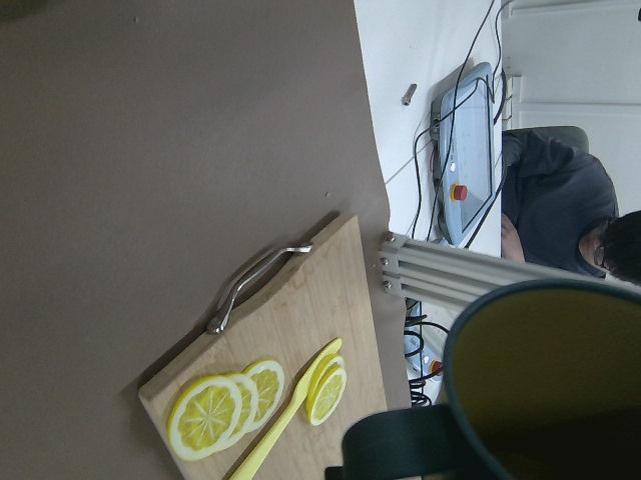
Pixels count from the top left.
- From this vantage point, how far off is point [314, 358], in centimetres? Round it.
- 43 centimetres
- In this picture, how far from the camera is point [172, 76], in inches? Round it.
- 11 inches
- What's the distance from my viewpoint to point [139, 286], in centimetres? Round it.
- 29 centimetres
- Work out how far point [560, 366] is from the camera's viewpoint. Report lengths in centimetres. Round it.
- 15 centimetres
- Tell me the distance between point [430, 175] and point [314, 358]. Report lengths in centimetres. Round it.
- 51 centimetres
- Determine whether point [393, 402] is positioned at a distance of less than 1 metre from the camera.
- yes
